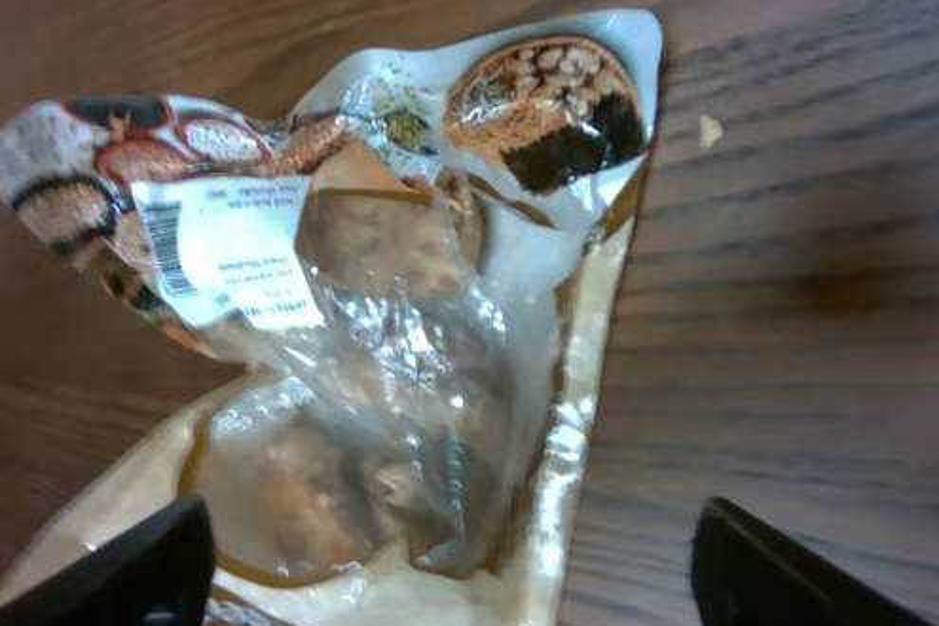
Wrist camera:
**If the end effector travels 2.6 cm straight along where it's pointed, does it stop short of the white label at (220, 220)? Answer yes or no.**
Yes

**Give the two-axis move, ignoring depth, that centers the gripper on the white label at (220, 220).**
5.3 cm left; 3.0 cm up

